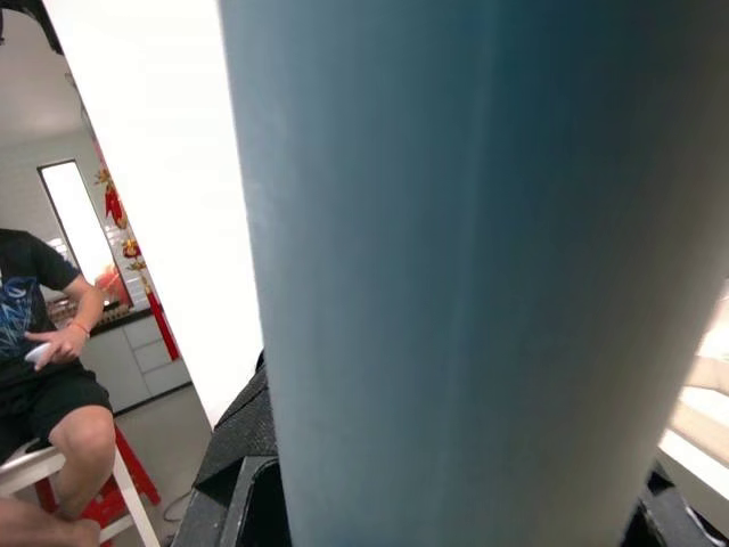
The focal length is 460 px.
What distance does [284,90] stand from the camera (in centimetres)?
4.4

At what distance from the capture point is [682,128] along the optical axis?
4.0 cm

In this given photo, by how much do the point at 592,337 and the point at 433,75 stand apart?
0.099ft

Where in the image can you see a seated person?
(44,343)

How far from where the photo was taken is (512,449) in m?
0.053

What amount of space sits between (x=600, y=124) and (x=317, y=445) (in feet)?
0.158

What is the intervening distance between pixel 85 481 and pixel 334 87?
49.52 inches

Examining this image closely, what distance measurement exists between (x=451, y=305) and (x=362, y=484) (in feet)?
0.093

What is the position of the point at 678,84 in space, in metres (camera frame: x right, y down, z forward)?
(0.027, -0.016, 0.039)

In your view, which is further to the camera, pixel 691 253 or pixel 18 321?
pixel 18 321

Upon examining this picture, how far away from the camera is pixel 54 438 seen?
101.7 centimetres

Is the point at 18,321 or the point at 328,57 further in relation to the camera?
the point at 18,321

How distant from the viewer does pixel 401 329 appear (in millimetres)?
48

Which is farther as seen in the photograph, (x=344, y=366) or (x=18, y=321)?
(x=18, y=321)

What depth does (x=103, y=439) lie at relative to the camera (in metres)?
1.040

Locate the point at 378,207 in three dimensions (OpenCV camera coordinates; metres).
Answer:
(0.001, -0.006, 0.044)

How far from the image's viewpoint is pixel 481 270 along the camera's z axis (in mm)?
44

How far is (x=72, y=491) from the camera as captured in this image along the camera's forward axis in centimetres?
102.3
